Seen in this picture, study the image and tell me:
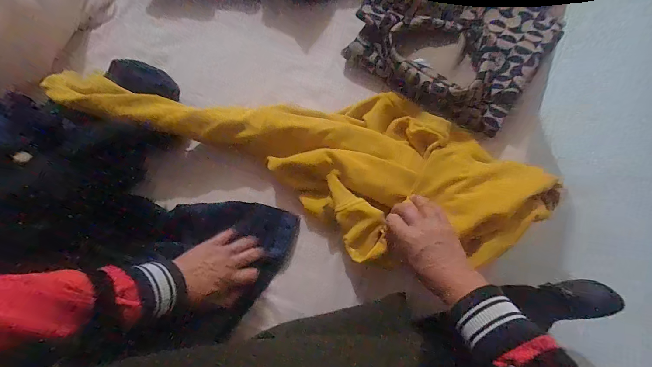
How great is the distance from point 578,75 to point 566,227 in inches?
25.10

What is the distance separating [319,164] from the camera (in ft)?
1.694

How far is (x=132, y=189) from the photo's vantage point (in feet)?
1.718

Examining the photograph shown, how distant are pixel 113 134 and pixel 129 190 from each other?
0.319ft

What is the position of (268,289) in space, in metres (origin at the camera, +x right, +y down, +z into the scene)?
(-0.100, 0.183, 0.519)

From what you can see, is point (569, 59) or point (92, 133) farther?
point (569, 59)

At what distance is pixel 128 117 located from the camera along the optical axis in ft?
1.640

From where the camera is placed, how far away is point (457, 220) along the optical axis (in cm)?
44.0

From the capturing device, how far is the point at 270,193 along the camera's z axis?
56.2cm

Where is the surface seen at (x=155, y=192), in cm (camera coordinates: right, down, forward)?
(-31.3, 1.7, 54.9)

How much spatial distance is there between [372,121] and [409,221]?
0.215 m

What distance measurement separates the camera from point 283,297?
1.691ft

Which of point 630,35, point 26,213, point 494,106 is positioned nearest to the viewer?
point 26,213

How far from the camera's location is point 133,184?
1.728 feet

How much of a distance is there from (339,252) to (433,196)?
7.34 inches

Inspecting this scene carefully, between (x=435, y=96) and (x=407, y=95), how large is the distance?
0.160 feet

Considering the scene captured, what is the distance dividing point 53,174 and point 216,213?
0.233 metres

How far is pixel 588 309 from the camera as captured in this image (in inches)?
27.70

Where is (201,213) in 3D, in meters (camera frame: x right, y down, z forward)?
(-0.222, 0.054, 0.534)

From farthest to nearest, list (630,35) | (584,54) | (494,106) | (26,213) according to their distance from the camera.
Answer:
(584,54) → (630,35) → (494,106) → (26,213)

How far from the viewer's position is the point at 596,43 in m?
1.228

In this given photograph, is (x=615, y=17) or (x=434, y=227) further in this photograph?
(x=615, y=17)

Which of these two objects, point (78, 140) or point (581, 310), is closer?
point (78, 140)
